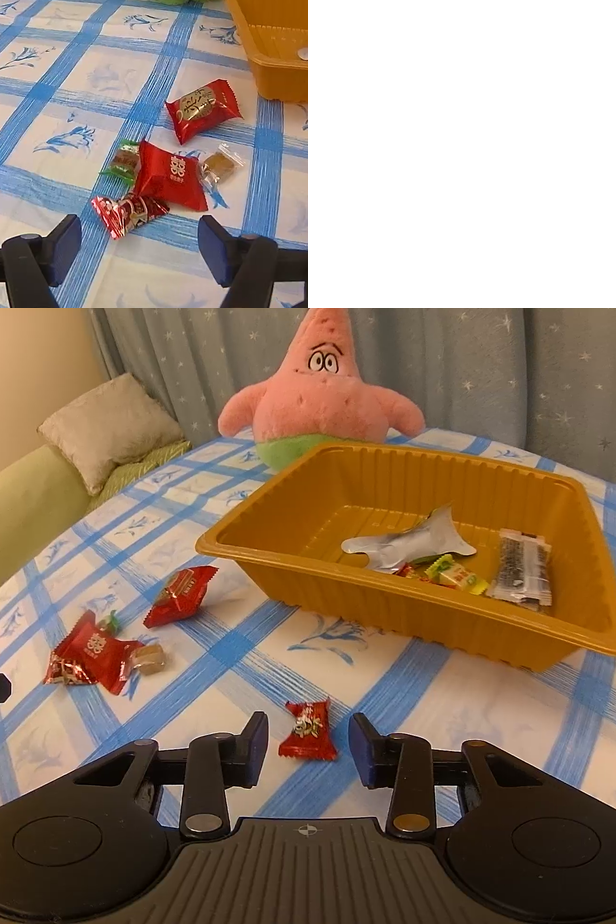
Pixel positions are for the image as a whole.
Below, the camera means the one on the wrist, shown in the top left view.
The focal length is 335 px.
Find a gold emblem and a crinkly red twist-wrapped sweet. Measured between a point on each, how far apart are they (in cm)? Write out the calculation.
Gold emblem: pixel (202, 109), depth ≈ 28.5 cm
Crinkly red twist-wrapped sweet: pixel (129, 210), depth ≈ 23.3 cm
Difference in the image plane ≈ 9.8 cm
Depth difference = 28.5 - 23.3 = 5.2 cm
Total distance = √(difference in the image plane² + depth difference²) = √(9.8² + 5.2²) = 11.1 cm
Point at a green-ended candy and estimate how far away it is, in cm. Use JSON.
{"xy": [125, 161], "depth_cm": 27.0}
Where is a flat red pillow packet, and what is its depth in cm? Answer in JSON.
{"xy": [169, 181], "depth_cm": 23.8}
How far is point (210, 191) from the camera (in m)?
0.265
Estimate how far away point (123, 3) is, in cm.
47.6
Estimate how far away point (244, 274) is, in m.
0.075
